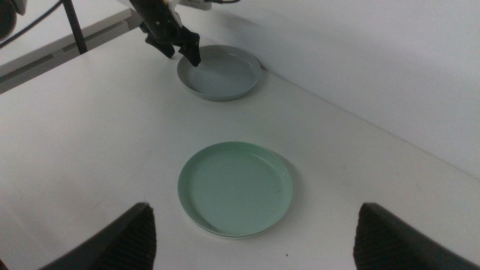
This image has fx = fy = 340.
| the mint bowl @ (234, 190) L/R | Left |
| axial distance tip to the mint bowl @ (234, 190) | 38.3cm |
